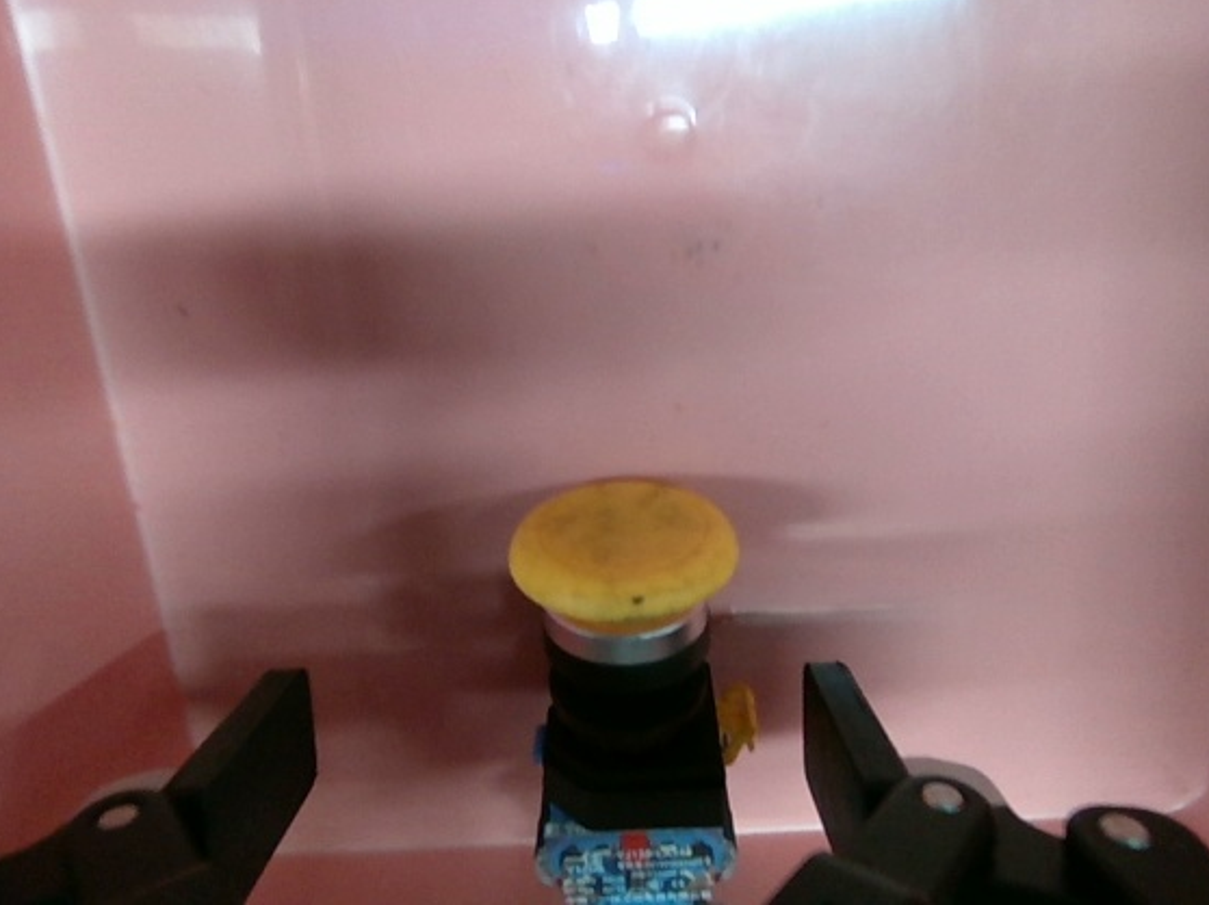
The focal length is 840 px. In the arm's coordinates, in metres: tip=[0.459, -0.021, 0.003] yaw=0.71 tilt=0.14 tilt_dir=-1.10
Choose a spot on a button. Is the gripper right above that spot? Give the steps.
Button: at (629, 698)
Spot straight below the gripper: (561, 693)
Offset right in the picture ≈ 0.014 m
Offset up in the picture ≈ 0.010 m
Picture right, in the arm's axes = (cos(yaw), sin(yaw)) = (cos(0.71), sin(0.71)) = (0.758, 0.652)
Picture up, in the arm's axes = (-sin(yaw), cos(yaw)) = (-0.652, 0.758)
Move = offset right × picture right + offset up × picture up = 0.014 × (0.758, 0.652) + 0.010 × (-0.652, 0.758) = (0.004, 0.017) m
Target = tip + move = (0.459, -0.021) + (0.004, 0.017) = (0.463, -0.004) m
Length of the move = √(0.004² + 0.017²) = 0.017 m
Lined up (within 0.02 m)? 0.017 < 0.02, so yes
